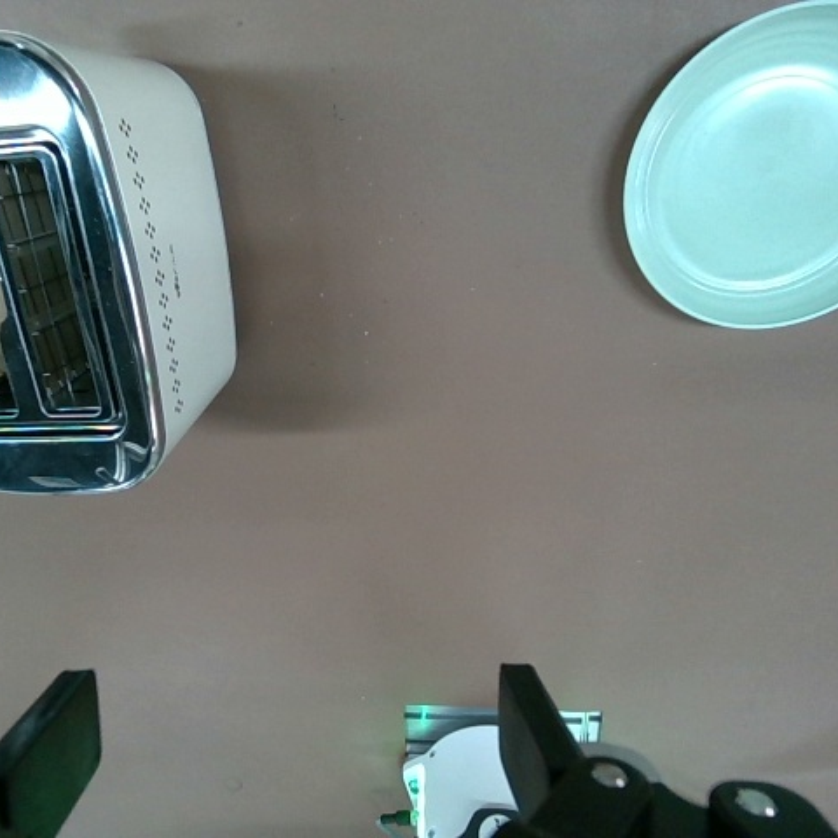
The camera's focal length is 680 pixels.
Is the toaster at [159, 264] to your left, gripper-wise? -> yep
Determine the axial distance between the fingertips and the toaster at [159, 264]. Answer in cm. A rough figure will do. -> 23 cm
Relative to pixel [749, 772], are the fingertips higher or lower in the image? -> higher
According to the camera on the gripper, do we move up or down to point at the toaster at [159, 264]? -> up
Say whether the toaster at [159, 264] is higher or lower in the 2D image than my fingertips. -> higher
